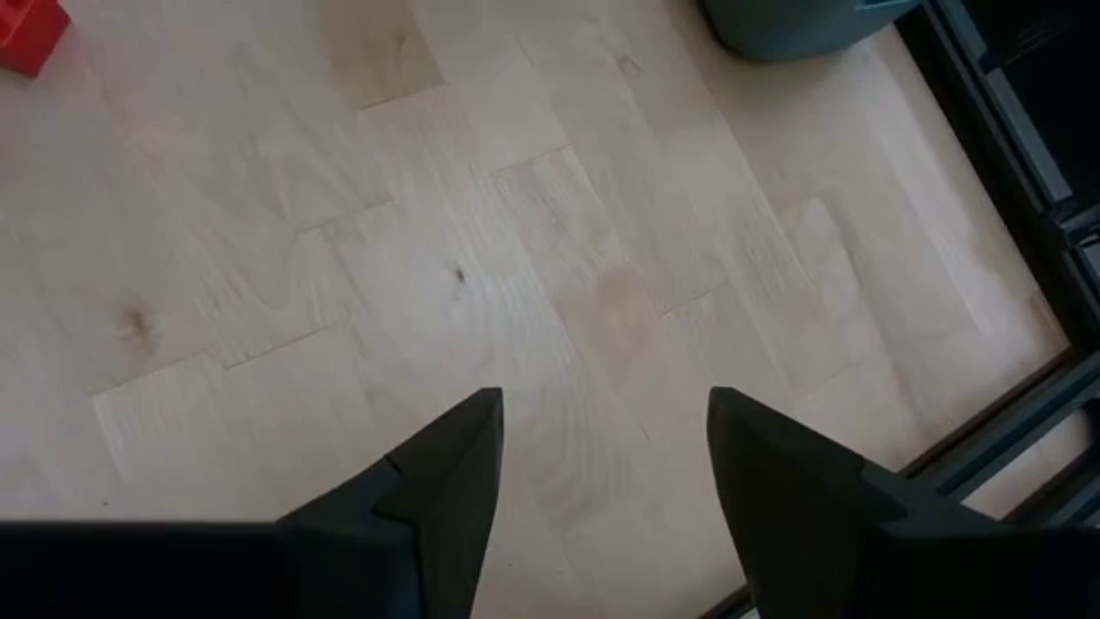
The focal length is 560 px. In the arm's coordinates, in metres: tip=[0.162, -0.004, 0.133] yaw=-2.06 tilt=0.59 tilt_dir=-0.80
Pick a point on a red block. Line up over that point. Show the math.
Red block: at (24, 54)
Spot straight below the gripper: (511, 418)
Offset right in the picture ~ -0.204 m
Offset up in the picture ~ 0.145 m
Picture right, in the arm's axes = (cos(yaw), sin(yaw)) = (cos(-2.06), sin(-2.06)) = (-0.470, -0.883)
Picture up, in the arm's axes = (-sin(yaw), cos(yaw)) = (0.883, -0.470)
Move = offset right * picture right + offset up * picture up = -0.204 * (-0.470, -0.883) + 0.145 * (0.883, -0.470) = (0.224, 0.112) m
Target = tip + move = (0.162, -0.004) + (0.224, 0.112) = (0.386, 0.108) m
Length of the move = sqrt(0.224**2 + 0.112**2) = 0.250 m
Lined up already (within 0.02 m)? 0.250 >= 0.02, so no
